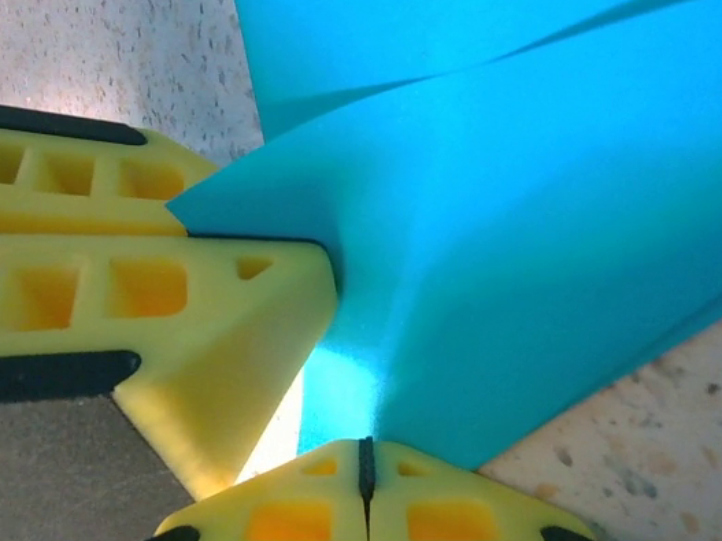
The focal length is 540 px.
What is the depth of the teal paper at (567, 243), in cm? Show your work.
Physical size: about 3.6 cm
Edges: (470, 68), (634, 364)
Size in pixels = sqrt((634 - 470)^2 + (364 - 68)^2) = 338 px
Depth = focal length * physical size / size in pixels = 540 * 3.6 / 338 = 5.8 cm
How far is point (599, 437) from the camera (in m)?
0.061
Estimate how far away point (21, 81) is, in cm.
24.9
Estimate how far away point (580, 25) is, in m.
0.051
